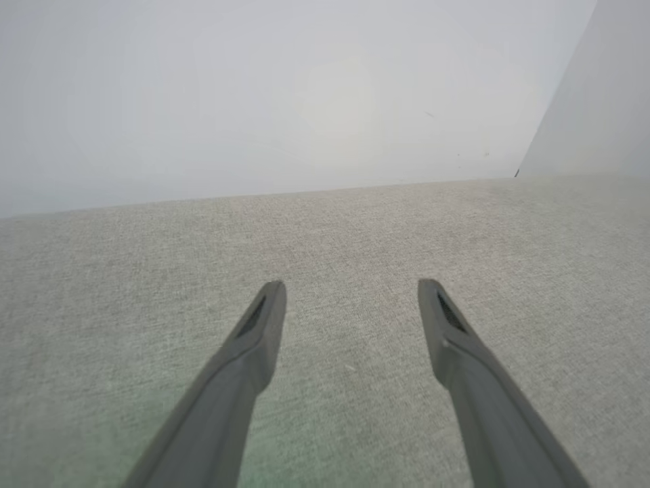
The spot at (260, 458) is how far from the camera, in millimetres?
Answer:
approx. 122 mm
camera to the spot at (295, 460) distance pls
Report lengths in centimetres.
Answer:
approx. 12.2 cm
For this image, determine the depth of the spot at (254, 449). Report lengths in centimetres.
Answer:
approx. 12.4 cm
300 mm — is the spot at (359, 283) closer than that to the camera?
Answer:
yes
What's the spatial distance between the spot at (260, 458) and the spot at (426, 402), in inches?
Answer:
approx. 2.8 in
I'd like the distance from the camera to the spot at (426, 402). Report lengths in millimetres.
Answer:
approx. 139 mm
